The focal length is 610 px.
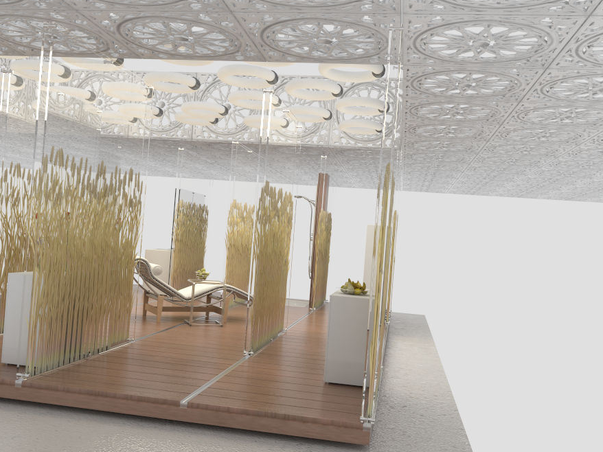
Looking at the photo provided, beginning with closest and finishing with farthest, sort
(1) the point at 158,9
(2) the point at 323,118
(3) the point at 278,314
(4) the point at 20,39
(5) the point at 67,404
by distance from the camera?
(5) the point at 67,404 → (1) the point at 158,9 → (4) the point at 20,39 → (3) the point at 278,314 → (2) the point at 323,118

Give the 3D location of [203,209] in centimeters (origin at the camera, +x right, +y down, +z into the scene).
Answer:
(-191, -33, 1186)

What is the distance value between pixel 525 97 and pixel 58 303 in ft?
16.0

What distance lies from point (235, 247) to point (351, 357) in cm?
502

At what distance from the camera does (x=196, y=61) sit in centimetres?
670

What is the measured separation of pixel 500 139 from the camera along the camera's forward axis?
868 cm

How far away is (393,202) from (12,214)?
3.77 meters

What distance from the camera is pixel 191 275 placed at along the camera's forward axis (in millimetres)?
11409

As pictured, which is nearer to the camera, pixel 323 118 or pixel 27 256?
pixel 27 256

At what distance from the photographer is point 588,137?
8082mm

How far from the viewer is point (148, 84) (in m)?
6.07

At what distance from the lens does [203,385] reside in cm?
461

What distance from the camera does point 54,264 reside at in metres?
4.63

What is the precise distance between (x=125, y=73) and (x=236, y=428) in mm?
3334

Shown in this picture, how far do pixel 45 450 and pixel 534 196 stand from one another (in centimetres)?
1494

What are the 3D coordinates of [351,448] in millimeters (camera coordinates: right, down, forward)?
(328, 1445, 3938)

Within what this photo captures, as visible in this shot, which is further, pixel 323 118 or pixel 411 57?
pixel 323 118

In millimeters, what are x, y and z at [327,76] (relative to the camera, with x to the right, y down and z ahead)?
(286, -1662, 6814)

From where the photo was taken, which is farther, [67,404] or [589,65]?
[589,65]

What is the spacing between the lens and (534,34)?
4.52 m

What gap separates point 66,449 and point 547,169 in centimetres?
992

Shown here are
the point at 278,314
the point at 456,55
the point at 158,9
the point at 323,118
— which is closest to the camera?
the point at 158,9

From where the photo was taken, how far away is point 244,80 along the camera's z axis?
7.53 metres
